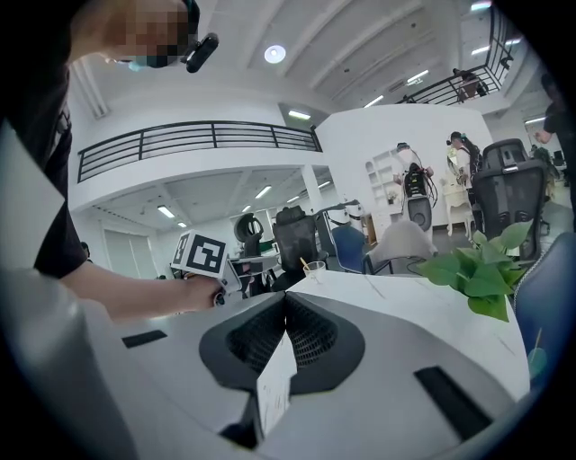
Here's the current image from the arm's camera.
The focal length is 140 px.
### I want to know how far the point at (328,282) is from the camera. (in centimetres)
Looks like 51 cm.

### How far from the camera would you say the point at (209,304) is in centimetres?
I'd estimate 20 cm.

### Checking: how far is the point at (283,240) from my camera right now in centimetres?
I'd estimate 152 cm.

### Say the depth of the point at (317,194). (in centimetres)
Its depth is about 324 cm.

